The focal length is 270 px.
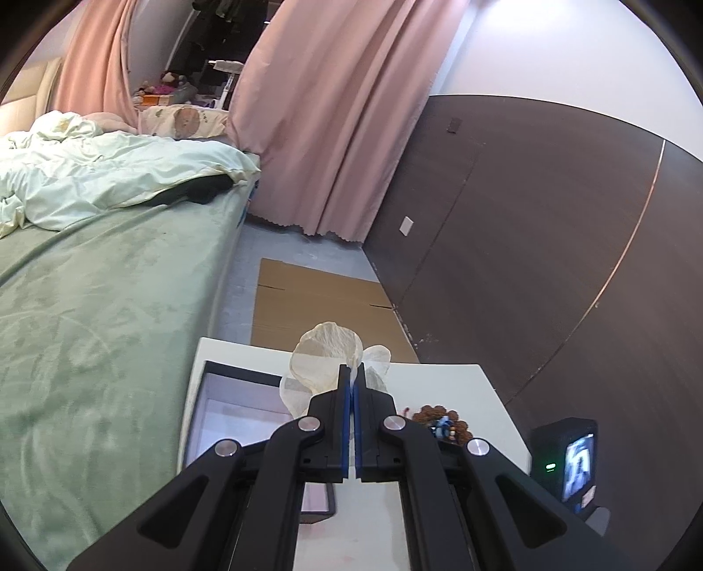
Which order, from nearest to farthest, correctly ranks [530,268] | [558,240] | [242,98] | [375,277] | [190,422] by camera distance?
[190,422] < [558,240] < [530,268] < [242,98] < [375,277]

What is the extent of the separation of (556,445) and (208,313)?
0.485m

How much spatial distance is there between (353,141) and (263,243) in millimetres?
789

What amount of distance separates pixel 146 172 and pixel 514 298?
1088 millimetres

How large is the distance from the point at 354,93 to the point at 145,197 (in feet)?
4.185

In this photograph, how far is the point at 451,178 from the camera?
3.666 feet

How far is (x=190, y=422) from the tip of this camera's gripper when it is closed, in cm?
12.9

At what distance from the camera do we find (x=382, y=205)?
67.81 inches

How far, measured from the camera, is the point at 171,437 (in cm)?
18.6

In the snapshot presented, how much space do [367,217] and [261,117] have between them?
928 millimetres

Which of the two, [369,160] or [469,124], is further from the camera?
[369,160]

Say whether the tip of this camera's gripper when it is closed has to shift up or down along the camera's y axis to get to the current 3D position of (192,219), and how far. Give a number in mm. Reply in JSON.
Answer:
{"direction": "up", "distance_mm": 214}

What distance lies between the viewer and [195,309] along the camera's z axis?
1.089 feet

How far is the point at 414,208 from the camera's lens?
4.526 feet

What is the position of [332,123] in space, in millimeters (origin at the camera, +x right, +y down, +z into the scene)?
(-105, -1010, 1290)

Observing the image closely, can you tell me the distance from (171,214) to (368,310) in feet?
3.267

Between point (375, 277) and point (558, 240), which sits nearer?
point (558, 240)

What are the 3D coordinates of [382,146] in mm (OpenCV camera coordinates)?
(186, -925, 1414)

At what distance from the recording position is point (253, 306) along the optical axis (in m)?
1.035

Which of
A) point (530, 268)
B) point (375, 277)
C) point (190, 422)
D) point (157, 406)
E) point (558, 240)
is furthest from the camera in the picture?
point (375, 277)

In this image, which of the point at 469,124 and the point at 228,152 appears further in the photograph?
the point at 469,124

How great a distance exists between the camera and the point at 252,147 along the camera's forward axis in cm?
125.3

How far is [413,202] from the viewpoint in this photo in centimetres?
139.0

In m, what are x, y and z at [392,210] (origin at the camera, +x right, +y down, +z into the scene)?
(0.254, -0.559, 1.590)

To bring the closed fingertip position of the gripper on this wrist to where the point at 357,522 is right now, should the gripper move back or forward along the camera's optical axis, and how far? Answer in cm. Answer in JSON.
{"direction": "forward", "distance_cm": 5.2}

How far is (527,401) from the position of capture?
0.632 metres

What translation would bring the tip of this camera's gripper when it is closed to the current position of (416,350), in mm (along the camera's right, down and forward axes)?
(295, 186, 1050)
